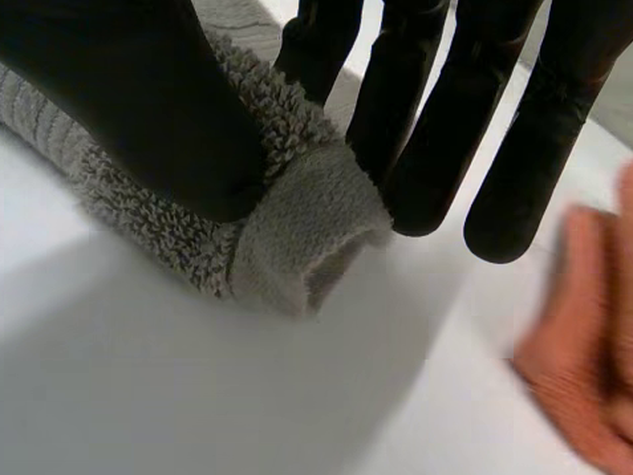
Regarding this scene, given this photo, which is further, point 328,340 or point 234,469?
point 328,340

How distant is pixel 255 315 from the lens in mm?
142

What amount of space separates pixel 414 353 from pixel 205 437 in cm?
7.3

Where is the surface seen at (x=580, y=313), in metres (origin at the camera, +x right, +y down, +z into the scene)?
(0.096, 0.028, 0.184)

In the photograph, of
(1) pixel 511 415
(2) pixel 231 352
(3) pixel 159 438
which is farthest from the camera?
(1) pixel 511 415

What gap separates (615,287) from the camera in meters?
0.204

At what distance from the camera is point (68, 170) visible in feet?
0.464

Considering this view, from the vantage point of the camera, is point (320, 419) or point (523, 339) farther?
point (523, 339)

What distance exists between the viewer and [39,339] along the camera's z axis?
4.42 inches

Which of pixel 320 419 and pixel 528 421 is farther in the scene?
pixel 528 421

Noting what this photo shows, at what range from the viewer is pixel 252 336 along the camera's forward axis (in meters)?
0.138

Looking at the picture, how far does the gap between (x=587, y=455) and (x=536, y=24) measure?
0.517 meters

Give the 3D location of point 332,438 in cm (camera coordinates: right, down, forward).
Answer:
(0.4, 5.0, 12.8)

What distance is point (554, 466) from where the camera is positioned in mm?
156

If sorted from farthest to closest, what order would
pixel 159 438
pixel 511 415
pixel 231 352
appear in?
1. pixel 511 415
2. pixel 231 352
3. pixel 159 438

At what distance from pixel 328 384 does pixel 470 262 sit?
0.329ft

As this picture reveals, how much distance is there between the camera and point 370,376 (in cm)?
14.7

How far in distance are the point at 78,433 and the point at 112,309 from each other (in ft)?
0.101

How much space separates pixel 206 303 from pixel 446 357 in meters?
0.080

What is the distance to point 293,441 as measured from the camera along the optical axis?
4.82 inches

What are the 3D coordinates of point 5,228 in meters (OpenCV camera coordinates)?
(-0.074, -0.002, 0.127)

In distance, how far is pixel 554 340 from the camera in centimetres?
17.1

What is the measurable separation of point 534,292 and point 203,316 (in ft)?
0.495
